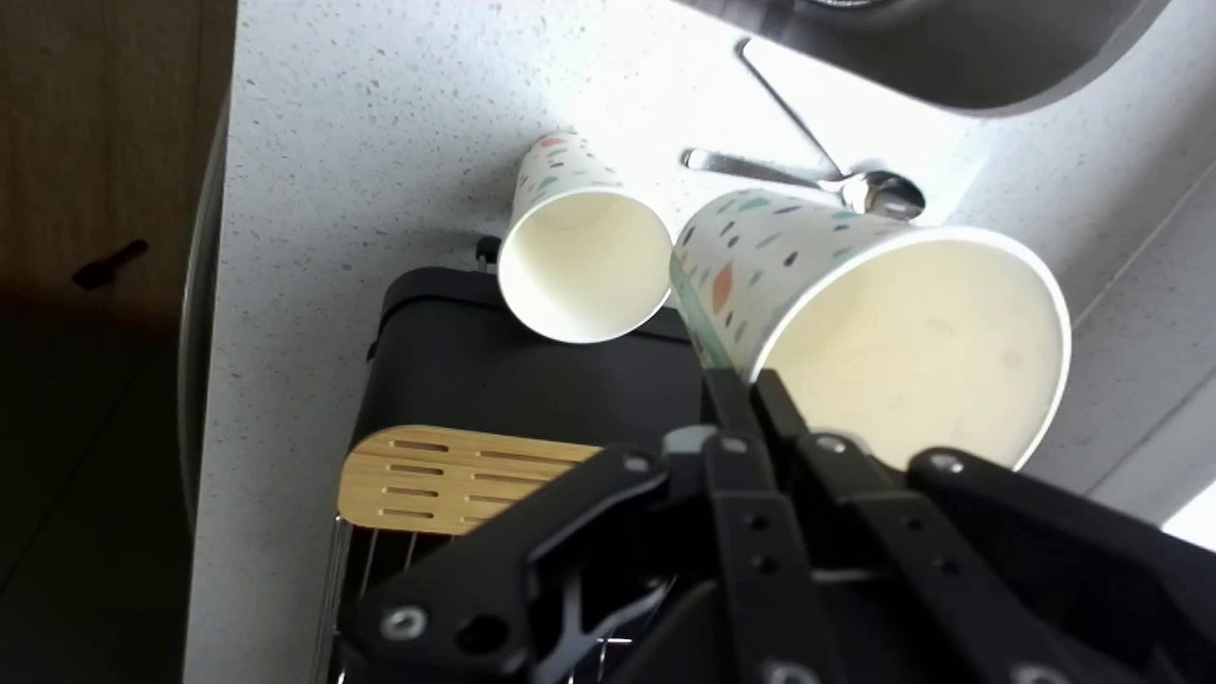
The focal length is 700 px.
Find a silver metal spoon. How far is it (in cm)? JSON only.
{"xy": [880, 193], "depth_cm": 44.1}
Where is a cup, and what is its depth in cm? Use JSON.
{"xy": [901, 319], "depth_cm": 21.5}
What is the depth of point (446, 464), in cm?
28.8
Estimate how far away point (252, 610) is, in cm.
63.1
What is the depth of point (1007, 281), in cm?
17.7
